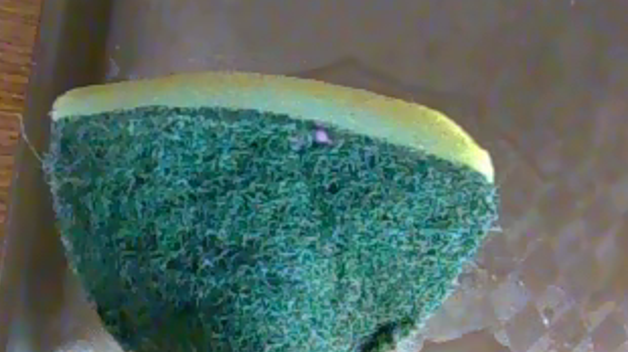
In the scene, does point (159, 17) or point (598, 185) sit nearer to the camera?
point (159, 17)

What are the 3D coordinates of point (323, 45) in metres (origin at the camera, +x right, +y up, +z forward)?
(0.002, 0.029, 0.151)

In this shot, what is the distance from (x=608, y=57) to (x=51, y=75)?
0.148 metres

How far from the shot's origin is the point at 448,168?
0.087 m

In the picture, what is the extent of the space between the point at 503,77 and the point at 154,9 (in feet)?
0.300

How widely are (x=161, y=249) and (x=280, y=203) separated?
0.63 inches

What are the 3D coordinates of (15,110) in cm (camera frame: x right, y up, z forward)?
(-5.8, 1.3, 12.5)

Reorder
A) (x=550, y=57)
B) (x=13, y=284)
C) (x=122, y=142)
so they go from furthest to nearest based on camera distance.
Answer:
1. (x=550, y=57)
2. (x=13, y=284)
3. (x=122, y=142)

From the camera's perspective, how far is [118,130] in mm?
80

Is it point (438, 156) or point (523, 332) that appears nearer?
point (438, 156)

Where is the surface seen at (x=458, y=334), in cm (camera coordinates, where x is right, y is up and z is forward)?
(4.0, -4.4, 18.2)

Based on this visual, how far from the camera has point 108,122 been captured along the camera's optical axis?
80 millimetres

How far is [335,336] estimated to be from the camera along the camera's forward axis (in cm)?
8.4

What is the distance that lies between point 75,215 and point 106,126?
0.039 ft

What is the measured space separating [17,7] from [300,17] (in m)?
0.059

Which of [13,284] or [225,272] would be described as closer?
[225,272]

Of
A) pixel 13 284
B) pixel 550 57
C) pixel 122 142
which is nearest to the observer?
pixel 122 142

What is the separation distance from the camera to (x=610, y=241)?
203 mm

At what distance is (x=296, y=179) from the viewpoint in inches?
3.20

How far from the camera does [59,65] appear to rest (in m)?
0.127

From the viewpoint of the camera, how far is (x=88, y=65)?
13.0cm

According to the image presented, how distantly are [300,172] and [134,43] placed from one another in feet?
0.221

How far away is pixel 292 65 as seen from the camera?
148 mm
